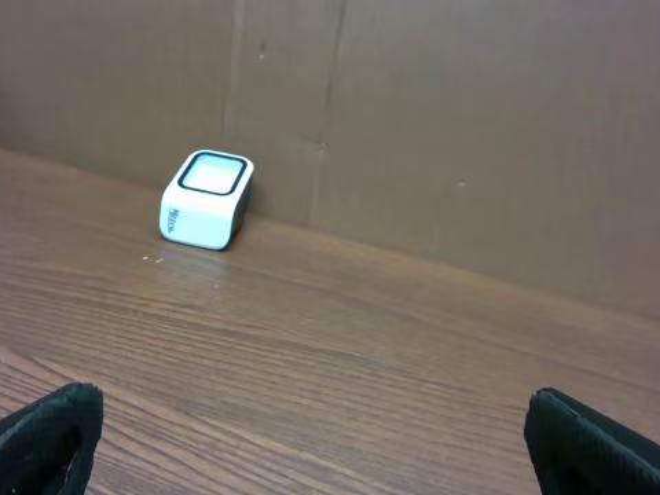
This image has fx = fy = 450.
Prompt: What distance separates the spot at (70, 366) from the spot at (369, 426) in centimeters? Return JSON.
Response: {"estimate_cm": 23.2}

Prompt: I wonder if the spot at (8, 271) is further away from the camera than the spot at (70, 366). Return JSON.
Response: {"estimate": true}

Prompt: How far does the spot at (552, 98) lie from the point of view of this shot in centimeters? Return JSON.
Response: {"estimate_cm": 53.0}

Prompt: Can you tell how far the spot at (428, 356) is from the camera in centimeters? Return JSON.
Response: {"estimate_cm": 43.0}

